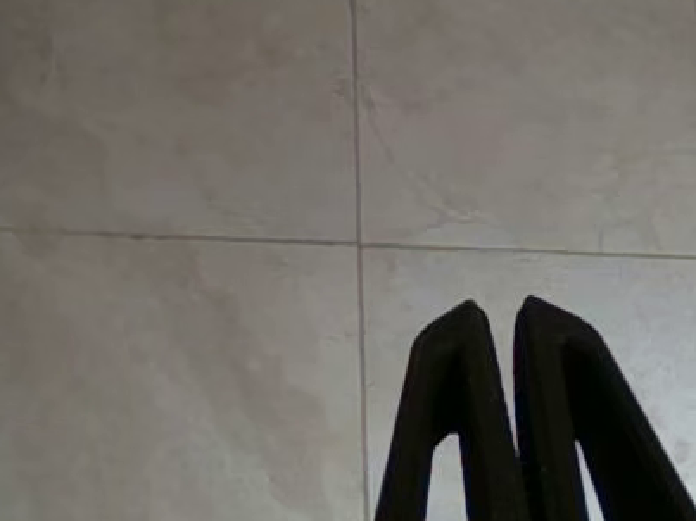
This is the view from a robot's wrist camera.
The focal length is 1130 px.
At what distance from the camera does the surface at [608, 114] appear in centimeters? ~97.6 cm.
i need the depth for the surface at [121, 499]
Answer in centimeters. ~77.3 cm.
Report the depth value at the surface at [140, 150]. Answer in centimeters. ~90.5 cm.
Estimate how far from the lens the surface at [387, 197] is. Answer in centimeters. ~91.2 cm.
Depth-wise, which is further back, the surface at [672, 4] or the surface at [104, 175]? The surface at [672, 4].
